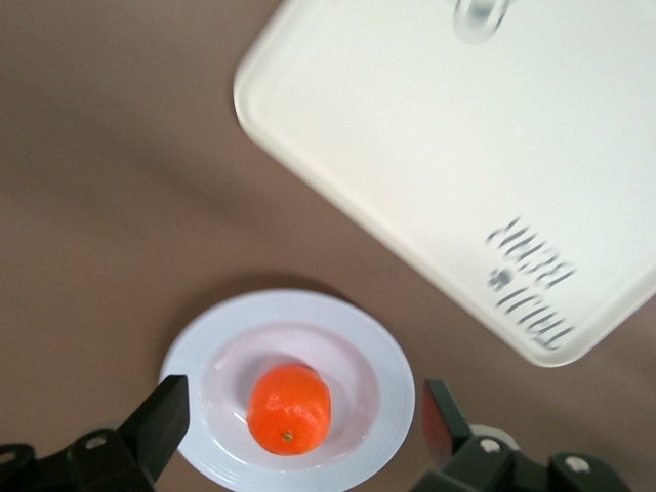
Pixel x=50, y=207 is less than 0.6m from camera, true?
Yes
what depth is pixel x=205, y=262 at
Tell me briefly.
Roughly 0.335m from the viewpoint.
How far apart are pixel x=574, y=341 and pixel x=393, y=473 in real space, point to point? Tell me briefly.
Looks like 0.217m.
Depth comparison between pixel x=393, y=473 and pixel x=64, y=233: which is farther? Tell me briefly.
My answer is pixel x=393, y=473.
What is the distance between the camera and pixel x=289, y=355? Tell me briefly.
It's 0.354m away.
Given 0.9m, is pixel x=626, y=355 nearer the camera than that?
Yes
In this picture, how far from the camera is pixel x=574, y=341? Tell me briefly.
Pixel x=574, y=341 sits about 0.362m away.
